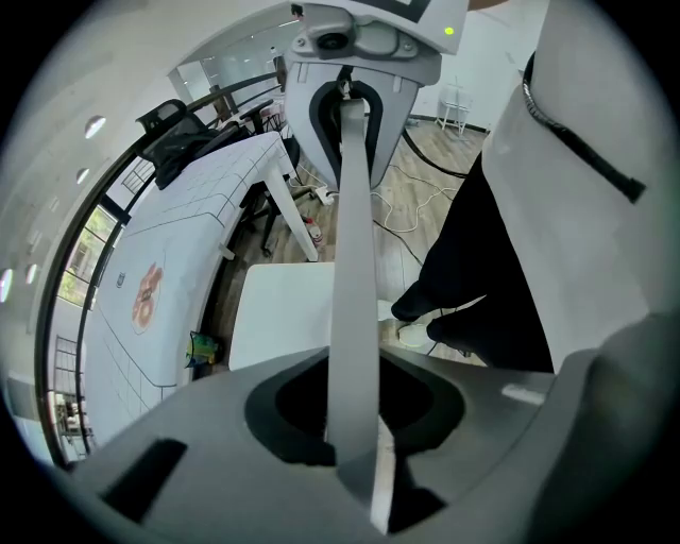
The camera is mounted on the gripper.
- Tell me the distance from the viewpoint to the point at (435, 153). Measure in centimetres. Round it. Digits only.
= 154
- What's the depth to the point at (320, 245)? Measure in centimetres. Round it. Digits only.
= 112
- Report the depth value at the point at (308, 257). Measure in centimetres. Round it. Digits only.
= 101
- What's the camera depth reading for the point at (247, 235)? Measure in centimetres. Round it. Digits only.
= 125
